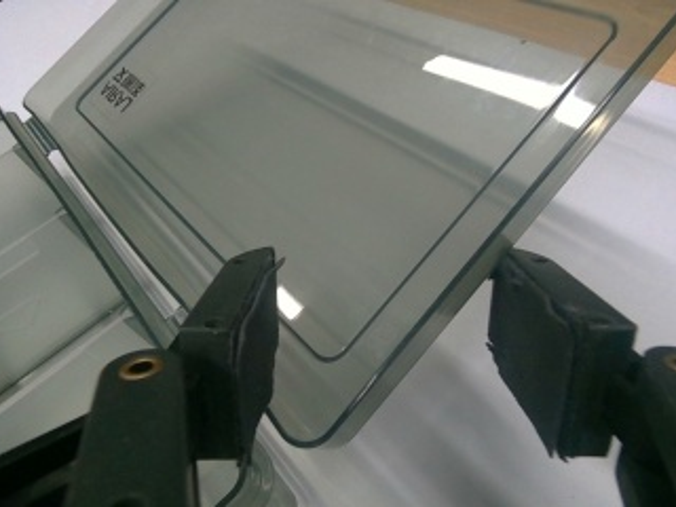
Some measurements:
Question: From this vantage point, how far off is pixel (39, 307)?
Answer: roughly 13.8 cm

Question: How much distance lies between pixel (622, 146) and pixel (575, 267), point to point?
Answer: roughly 5.7 cm

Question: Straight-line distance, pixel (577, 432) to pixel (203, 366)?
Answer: roughly 5.8 cm

